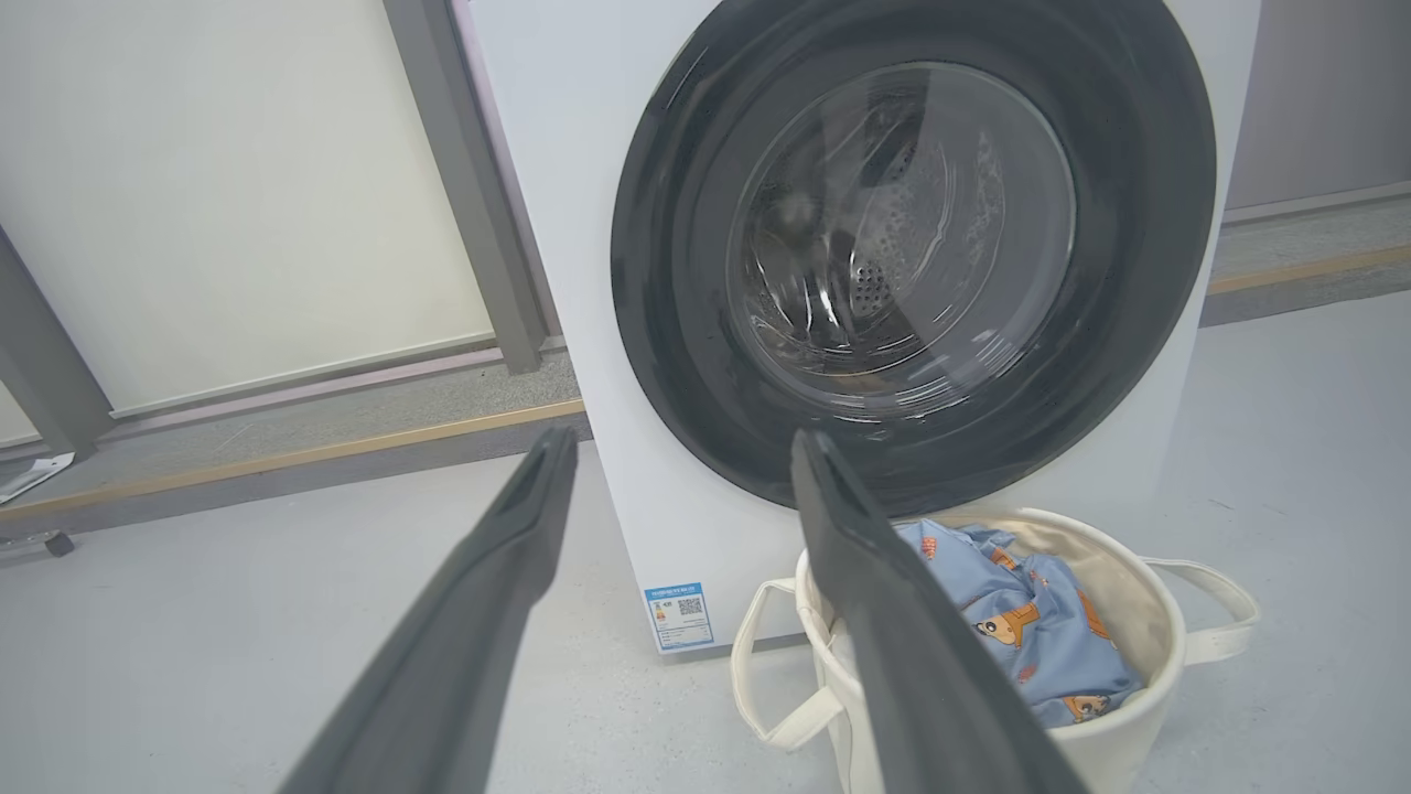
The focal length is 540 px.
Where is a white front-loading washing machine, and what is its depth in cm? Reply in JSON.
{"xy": [874, 196], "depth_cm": 46.4}
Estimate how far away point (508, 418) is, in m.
1.183
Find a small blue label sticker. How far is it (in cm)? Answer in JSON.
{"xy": [674, 602], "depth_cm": 62.0}
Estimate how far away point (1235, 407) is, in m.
0.950
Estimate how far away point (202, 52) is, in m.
1.030
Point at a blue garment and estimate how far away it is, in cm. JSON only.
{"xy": [1016, 593], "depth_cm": 45.1}
